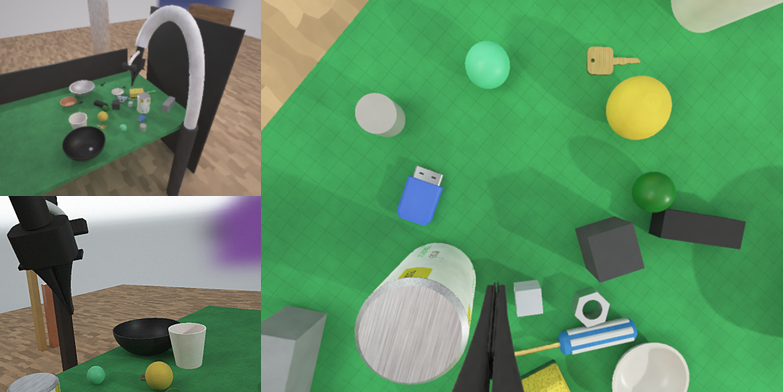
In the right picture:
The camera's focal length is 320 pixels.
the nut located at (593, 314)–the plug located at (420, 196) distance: 210 mm
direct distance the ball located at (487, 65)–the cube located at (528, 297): 212 mm
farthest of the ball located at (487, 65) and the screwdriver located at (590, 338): the screwdriver
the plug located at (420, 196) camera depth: 300 mm
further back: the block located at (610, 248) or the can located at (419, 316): the block
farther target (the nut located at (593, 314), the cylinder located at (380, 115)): the nut
